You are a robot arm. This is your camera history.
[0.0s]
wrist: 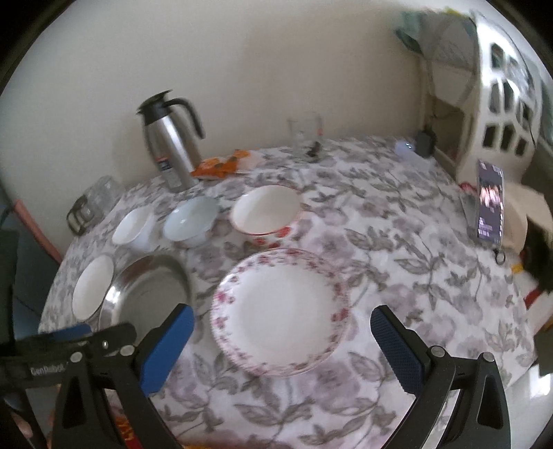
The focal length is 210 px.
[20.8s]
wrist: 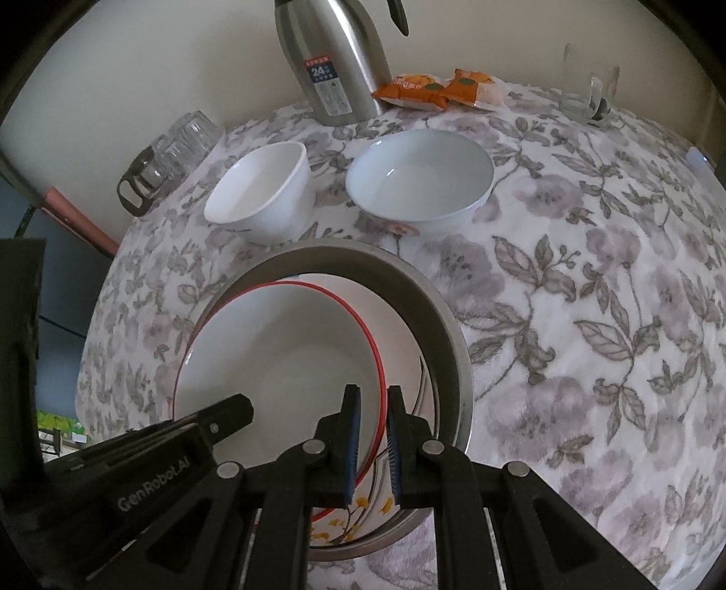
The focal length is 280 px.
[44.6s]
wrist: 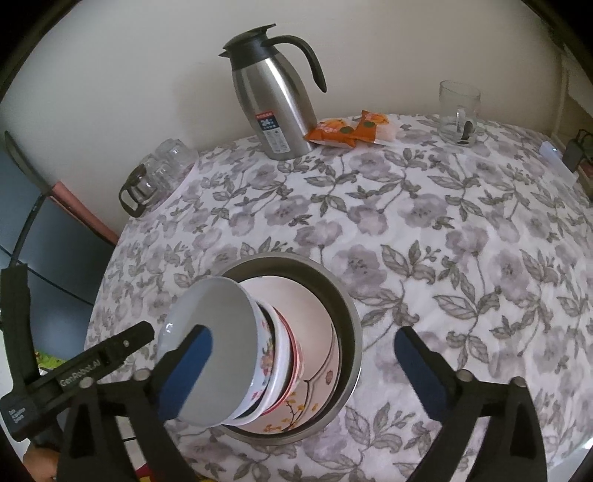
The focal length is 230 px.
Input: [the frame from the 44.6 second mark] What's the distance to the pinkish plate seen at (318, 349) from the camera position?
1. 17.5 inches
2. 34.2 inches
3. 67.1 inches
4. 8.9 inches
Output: 4
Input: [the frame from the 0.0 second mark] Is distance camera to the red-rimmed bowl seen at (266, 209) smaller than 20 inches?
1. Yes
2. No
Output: 1
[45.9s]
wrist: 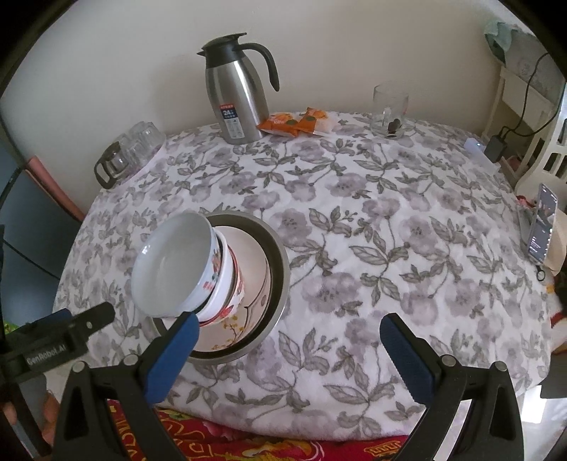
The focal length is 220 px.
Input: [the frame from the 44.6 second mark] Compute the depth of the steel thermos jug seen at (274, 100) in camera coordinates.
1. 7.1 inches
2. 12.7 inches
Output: 2
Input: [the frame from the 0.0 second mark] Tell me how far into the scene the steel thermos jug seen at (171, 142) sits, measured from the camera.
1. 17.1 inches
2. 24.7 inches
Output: 1
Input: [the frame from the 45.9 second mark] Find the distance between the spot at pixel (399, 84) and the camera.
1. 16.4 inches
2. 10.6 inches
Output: 1
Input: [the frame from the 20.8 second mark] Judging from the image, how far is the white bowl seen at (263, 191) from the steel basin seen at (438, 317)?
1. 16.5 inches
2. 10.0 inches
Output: 2
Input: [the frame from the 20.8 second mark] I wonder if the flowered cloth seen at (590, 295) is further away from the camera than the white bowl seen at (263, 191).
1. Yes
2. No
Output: 2
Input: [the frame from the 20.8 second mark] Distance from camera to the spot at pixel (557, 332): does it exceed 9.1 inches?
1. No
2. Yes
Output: 1
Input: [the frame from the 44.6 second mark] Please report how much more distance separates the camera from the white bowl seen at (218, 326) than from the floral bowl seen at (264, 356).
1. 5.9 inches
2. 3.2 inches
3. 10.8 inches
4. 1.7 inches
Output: 4
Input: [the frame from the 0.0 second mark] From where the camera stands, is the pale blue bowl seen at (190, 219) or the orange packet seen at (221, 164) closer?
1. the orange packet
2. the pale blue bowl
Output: 2
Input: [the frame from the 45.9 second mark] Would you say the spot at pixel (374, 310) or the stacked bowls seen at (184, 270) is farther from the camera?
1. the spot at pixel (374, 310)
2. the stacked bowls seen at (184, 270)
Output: 1
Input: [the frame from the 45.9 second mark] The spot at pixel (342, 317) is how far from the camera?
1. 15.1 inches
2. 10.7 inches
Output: 2
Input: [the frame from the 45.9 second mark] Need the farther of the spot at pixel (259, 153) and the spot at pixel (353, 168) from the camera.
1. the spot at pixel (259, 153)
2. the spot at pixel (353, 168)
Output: 1
